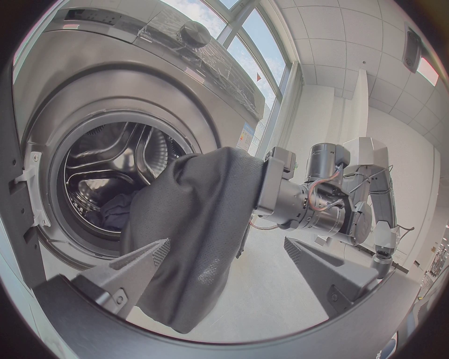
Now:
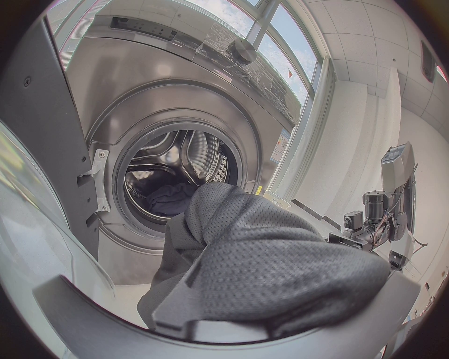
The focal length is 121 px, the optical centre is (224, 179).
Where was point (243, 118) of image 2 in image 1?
[196, 108]
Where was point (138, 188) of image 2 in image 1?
[94, 200]
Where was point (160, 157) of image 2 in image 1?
[113, 162]
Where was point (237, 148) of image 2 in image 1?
[188, 144]
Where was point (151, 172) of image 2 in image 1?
[106, 180]
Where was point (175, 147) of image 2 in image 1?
[128, 150]
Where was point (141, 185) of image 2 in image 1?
[96, 195]
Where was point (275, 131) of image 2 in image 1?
[237, 125]
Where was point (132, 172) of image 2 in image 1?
[85, 181]
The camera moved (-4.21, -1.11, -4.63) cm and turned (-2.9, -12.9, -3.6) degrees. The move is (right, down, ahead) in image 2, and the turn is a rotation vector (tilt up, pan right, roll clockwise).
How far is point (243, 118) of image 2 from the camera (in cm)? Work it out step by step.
Same point in image 1: (196, 108)
Lens distortion: too large to triangulate
Depth by eye ≈ 26.1 cm
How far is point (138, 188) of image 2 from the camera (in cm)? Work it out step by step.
Same point in image 1: (94, 200)
Lens distortion: too large to triangulate
Depth by eye ≈ 47.8 cm
